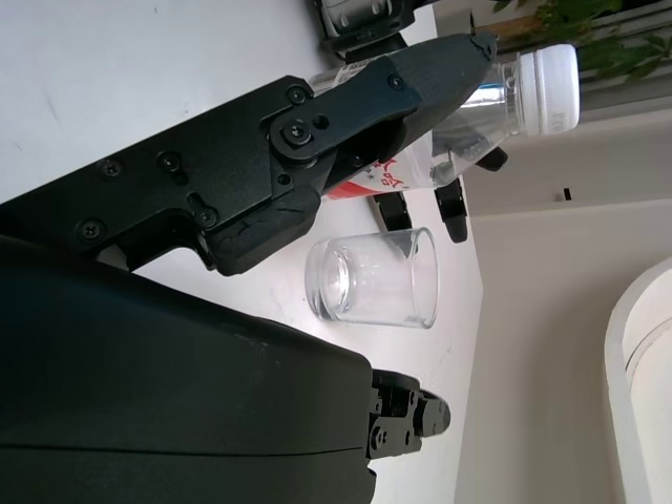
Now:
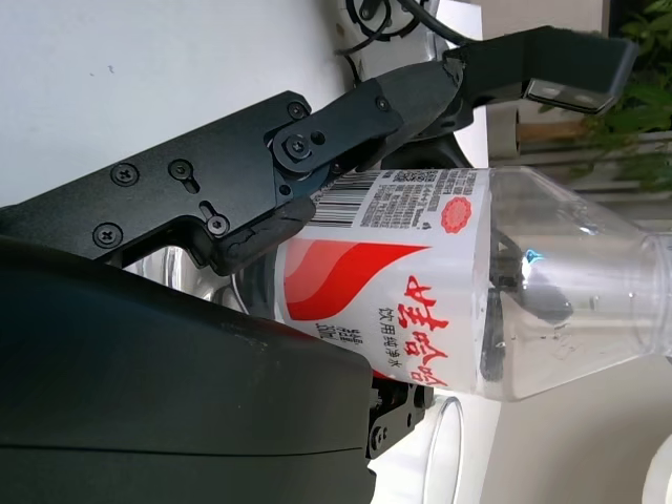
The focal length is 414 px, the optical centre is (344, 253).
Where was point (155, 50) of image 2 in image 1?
out of view
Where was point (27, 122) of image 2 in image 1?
[119, 53]
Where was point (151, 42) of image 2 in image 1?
out of view
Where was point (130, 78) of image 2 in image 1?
[165, 16]
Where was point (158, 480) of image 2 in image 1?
on the gripper
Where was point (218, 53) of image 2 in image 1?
out of view
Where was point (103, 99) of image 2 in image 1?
[153, 33]
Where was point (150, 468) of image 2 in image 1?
on the gripper
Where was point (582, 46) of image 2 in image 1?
out of view
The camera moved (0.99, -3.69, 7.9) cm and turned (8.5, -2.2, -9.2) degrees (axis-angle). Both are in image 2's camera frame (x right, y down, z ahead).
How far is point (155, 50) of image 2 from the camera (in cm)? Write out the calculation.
Same point in image 1: out of view, so can't triangulate
Depth ≈ 14.4 cm
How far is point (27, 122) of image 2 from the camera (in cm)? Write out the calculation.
Same point in image 1: (119, 53)
Lens distortion: small
Without the rotation = (119, 53) rotated by (-8.5, 2.2, 9.2) degrees = (179, 98)
Parallax in x = 179 - 27 = 152 px
Pixels from centre = 179 - 344 = -165 px
Depth = (focal length * move right - pixels from centre * move ahead) / parallax = (414 * 0.99 - (-165) * 7.9) / 152 = (409.86 - (-1303.5)) / 152 = 1713.36 / 152 = 11.3 cm
